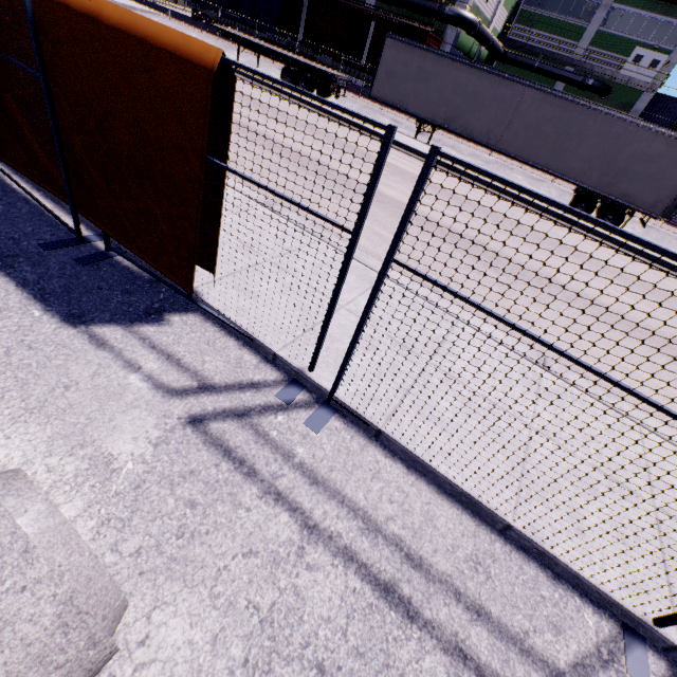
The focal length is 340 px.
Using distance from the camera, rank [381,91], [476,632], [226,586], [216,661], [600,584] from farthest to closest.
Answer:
[381,91]
[600,584]
[476,632]
[226,586]
[216,661]

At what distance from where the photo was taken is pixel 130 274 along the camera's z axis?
3838mm

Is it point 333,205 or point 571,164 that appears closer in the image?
point 333,205

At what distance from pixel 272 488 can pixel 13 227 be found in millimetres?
4221

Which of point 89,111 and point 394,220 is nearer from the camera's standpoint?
point 89,111

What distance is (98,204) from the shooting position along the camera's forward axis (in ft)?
11.6

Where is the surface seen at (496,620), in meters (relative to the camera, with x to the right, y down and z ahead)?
(1.07, 1.91, 2.29)

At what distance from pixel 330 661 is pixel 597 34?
52.6 m

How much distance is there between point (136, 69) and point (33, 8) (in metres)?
1.17

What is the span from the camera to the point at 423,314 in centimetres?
469

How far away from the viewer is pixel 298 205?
249 centimetres

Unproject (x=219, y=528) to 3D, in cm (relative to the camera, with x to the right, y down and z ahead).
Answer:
(-79, 125, 224)

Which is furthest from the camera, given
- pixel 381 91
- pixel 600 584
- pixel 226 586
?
pixel 381 91

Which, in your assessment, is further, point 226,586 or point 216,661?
point 226,586

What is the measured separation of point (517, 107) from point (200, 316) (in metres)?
18.5

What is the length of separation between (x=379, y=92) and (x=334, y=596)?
2240 cm

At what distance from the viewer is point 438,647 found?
6.86 feet

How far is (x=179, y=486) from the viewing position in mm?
2357

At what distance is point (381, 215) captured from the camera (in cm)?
804

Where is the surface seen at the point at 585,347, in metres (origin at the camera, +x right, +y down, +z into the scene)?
(4.32, 0.16, 5.92)

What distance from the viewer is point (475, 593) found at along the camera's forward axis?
2.38 m

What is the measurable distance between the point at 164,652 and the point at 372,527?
1404 millimetres

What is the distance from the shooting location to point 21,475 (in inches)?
57.9
